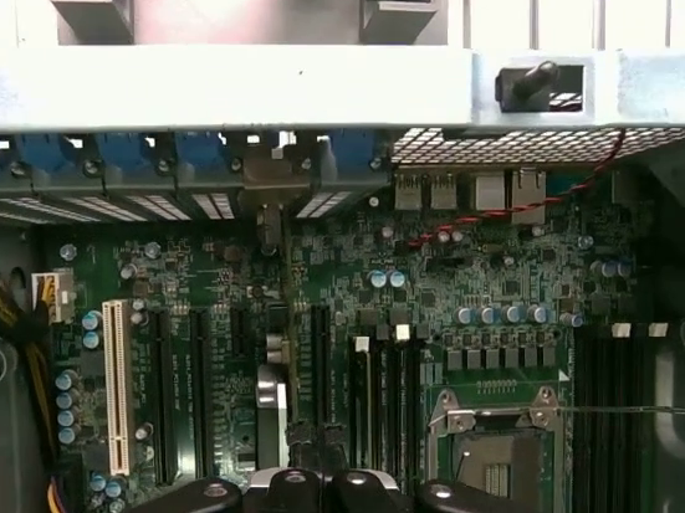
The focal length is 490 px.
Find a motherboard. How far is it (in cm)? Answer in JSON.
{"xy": [409, 331], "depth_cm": 24.0}
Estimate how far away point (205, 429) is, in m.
0.250
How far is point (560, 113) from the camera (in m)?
0.105
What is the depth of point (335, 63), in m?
0.100
